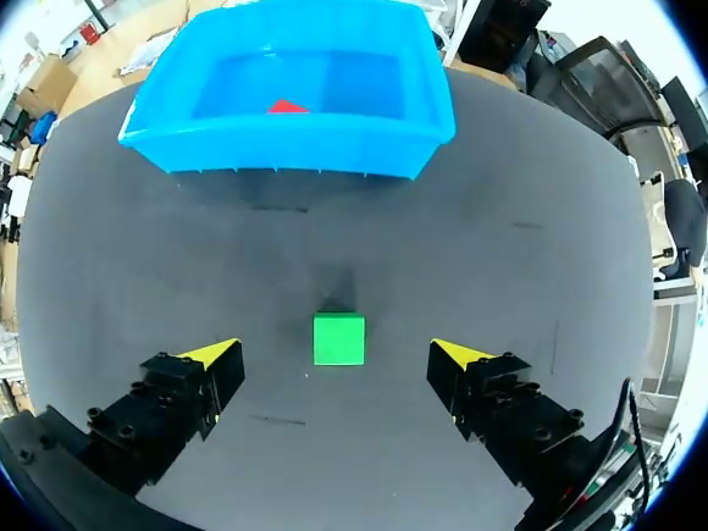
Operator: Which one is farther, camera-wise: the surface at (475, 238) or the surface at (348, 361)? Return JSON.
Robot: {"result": "surface at (475, 238)"}
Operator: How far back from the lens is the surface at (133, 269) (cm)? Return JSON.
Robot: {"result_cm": 16.3}
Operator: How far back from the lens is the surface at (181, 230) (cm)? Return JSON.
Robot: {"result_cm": 17.0}
